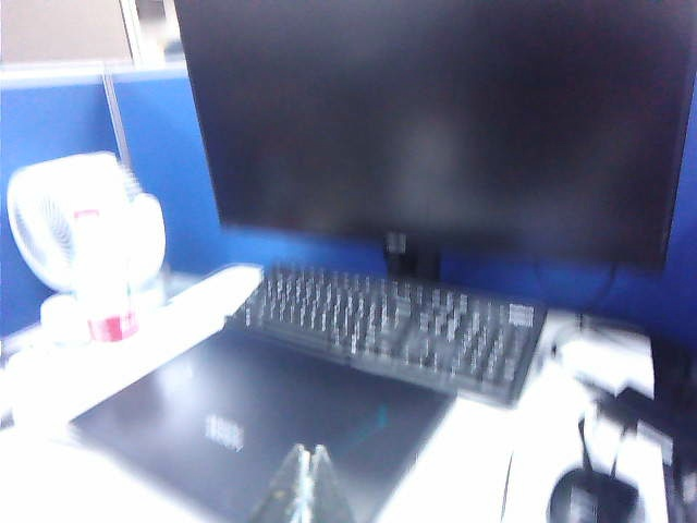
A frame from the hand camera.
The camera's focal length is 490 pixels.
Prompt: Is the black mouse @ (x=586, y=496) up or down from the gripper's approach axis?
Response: In the end effector's frame, the vertical direction toward the black mouse @ (x=586, y=496) is down.

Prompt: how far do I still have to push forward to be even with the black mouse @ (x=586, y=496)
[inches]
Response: In the gripper's forward direction, the gap from the tips to the black mouse @ (x=586, y=496) measures 6.9 in.

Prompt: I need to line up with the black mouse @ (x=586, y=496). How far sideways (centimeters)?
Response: I need to move sideways to line up with the black mouse @ (x=586, y=496), and the move is 18.5 cm right.

